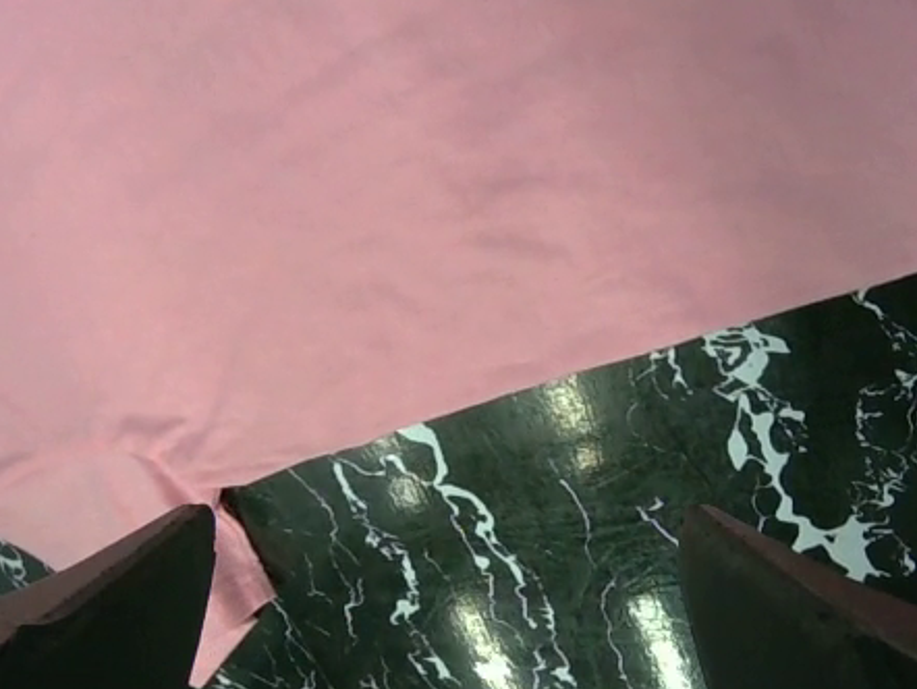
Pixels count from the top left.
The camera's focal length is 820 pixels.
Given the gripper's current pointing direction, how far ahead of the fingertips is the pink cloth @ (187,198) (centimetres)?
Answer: ~18.9 cm
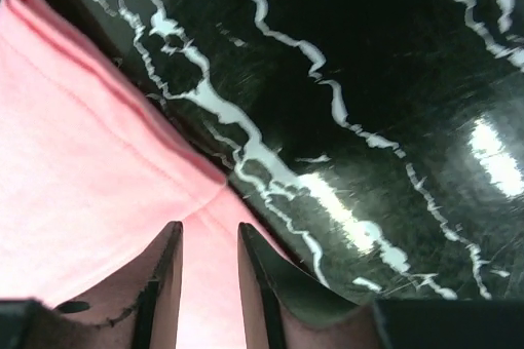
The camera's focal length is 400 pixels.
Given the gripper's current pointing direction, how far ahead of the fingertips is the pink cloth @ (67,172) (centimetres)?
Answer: ~5.2 cm
